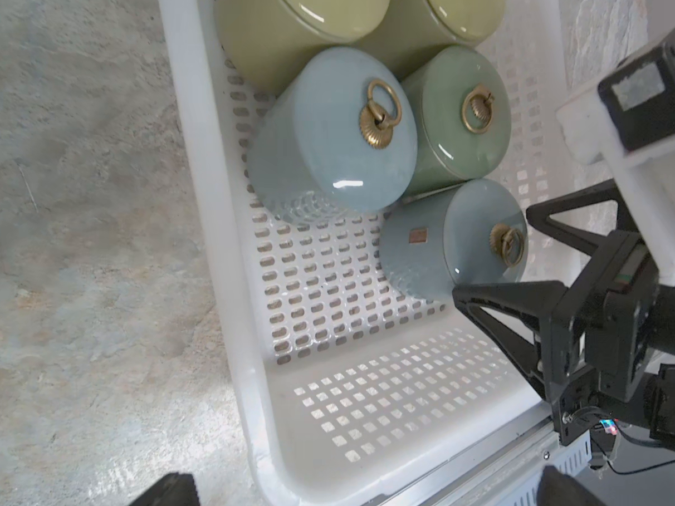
Question: I'm trying to figure out if the surface at (235, 348) or the surface at (40, 481) is closer to the camera. Which?
Answer: the surface at (235, 348)

Question: Which one is deeper in the image, the surface at (58, 18) or the surface at (350, 494)?
Answer: the surface at (58, 18)

Question: what is distance of the surface at (148, 483) to the camera
Answer: about 231 mm

Question: Q: distance between the surface at (45, 425) and the surface at (98, 403)?
Answer: about 24 mm

Question: What's the depth to the surface at (98, 403)?
Answer: about 222 mm

Question: What's the camera depth reading for the surface at (45, 425)?
Answer: about 211 mm

